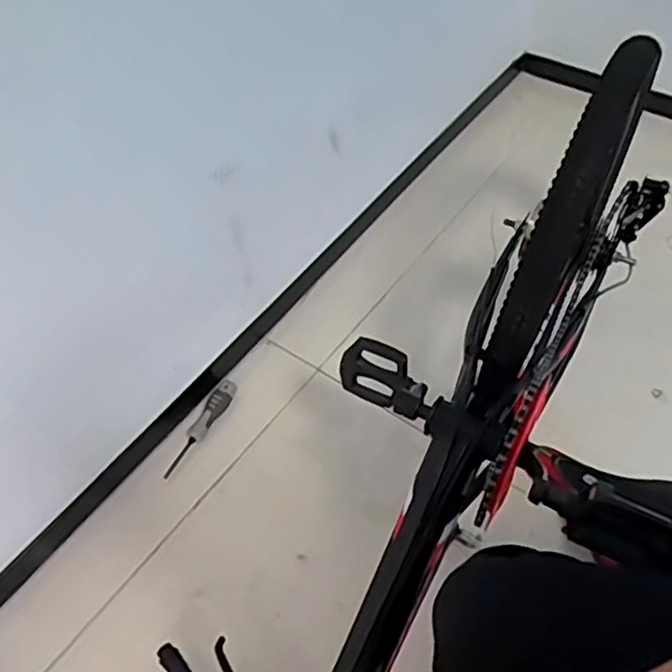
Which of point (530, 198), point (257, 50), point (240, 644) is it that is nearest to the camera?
point (240, 644)

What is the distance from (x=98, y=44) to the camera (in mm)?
1183

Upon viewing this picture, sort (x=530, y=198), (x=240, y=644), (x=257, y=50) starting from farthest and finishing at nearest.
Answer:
1. (x=530, y=198)
2. (x=257, y=50)
3. (x=240, y=644)

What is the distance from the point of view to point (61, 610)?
0.989 m

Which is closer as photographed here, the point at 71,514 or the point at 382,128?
the point at 71,514

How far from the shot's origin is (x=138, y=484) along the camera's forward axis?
1101 millimetres

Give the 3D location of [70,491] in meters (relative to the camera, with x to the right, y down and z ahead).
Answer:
(-0.406, 0.238, 1.064)

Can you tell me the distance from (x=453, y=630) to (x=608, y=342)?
2.530 ft

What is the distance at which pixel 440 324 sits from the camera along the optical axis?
1.293m

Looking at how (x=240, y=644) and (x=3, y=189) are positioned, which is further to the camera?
(x=3, y=189)

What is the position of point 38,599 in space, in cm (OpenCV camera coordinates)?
(-43.3, 38.3, 101.4)

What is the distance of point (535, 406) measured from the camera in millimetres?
656

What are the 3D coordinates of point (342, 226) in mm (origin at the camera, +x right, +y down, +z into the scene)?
(13, -209, 1327)

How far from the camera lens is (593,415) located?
1.144 metres

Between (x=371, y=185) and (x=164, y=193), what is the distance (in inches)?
15.02

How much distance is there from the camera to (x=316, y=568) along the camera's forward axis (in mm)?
1035

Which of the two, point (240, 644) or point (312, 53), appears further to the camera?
point (312, 53)

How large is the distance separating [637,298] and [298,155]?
63.3 cm

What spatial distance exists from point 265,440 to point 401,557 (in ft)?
1.777

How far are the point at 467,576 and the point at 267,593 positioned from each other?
532mm

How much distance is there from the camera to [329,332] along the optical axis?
4.375 ft

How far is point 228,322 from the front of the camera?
1225 mm

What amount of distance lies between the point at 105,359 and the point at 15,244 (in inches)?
8.50
